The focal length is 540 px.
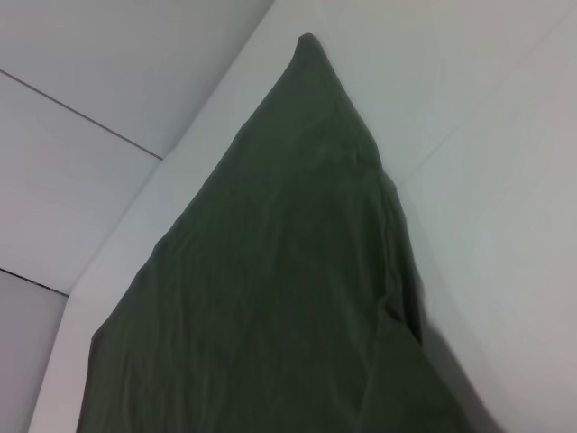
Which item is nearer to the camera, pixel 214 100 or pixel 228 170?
pixel 228 170

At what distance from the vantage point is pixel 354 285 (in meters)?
0.328

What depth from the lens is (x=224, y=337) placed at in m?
0.448

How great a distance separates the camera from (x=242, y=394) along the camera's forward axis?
38.3 cm

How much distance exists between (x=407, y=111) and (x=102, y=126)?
67.7 centimetres

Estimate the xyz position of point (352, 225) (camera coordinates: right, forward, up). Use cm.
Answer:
(3.8, 36.0, -0.5)

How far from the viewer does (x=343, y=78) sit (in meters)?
0.494

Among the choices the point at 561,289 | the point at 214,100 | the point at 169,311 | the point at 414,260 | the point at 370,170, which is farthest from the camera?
the point at 214,100

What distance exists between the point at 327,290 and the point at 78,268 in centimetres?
89.0

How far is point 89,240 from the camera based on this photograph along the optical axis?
1.072 m

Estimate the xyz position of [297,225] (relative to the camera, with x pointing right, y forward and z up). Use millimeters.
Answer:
(3, 429, -5)

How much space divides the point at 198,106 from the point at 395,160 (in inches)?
24.09

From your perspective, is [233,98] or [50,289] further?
[50,289]

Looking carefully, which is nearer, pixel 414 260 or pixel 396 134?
pixel 414 260

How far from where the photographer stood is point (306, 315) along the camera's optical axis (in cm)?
35.9

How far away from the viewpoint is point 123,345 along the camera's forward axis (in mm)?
673

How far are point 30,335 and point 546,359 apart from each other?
104.0cm

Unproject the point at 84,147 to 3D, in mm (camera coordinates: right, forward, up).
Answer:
(-358, 942, 121)

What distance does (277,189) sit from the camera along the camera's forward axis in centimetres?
49.3

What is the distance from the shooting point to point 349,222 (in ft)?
1.200

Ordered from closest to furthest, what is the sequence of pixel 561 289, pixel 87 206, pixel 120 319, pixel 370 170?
1. pixel 561 289
2. pixel 370 170
3. pixel 120 319
4. pixel 87 206

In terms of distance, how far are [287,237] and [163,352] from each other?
0.206m

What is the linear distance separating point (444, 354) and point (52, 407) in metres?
0.776
